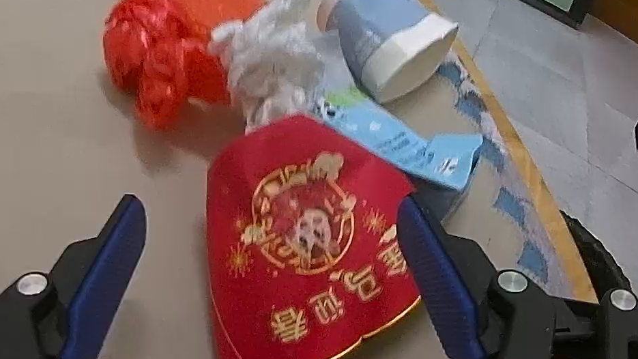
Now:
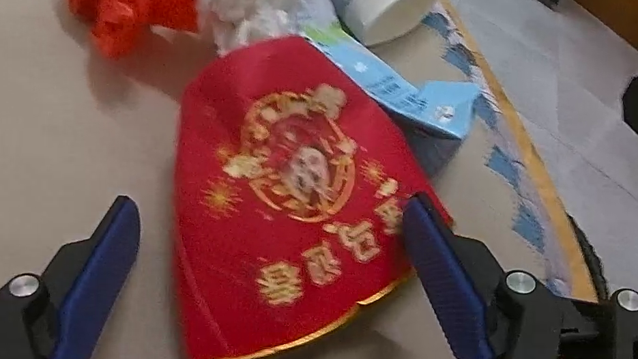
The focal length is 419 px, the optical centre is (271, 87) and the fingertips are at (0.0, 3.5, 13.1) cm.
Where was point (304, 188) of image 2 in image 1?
[307, 246]
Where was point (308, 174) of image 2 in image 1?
[312, 233]
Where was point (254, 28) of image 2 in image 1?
[275, 105]
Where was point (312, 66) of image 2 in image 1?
[316, 140]
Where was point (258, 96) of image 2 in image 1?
[265, 174]
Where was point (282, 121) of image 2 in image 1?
[284, 193]
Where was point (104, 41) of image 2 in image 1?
[147, 116]
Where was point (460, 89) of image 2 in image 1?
[464, 141]
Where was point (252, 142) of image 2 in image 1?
[259, 214]
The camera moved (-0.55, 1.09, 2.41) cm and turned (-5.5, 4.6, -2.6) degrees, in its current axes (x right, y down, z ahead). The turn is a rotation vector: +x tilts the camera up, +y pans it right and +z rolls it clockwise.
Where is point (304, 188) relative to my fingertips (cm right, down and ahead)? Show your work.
In image 1: (307, 246)
Lens distortion: too large to triangulate
Depth by eye ≈ 10.9 cm
Right of the camera = (x - centre x) * depth / focal length = (304 - 271) * 10.9 / 419 = 0.9 cm
Down from the camera = (y - centre y) * depth / focal length = (188 - 87) * 10.9 / 419 = 2.6 cm
From the fingertips = (right, down, depth) - fingertips = (0.9, 2.6, 10.9) - (0.0, 3.5, 13.1) = (0.9, -0.9, -2.2) cm
Between the fingers? maybe
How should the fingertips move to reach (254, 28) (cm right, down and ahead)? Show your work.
In image 1: (275, 105)
Lens distortion: small
With the camera's turn undone = (275, 105) rotated by (5.5, -4.6, 2.6) degrees = (241, 64)
Parallax in y = 64 - 28 = 36 px
Pixels from centre = 64 - 87 = -23 px
Depth = (focal length * move down - pixels from centre * move ahead) / parallax = (419 * 1.09 - (-23) * 2.41) / 36 = (456.71 - (-55.43)) / 36 = 512.14 / 36 = 14.2 cm
Right of the camera = (x - centre x) * depth / focal length = (254 - 271) * 14.2 / 419 = -0.6 cm
Down from the camera = (y - centre y) * depth / focal length = (28 - 87) * 14.2 / 419 = -2.0 cm
From the fingertips = (right, down, depth) - fingertips = (-0.6, -2.0, 14.2) - (0.0, 3.5, 13.1) = (-0.6, -5.5, 1.1) cm
Between the fingers? no
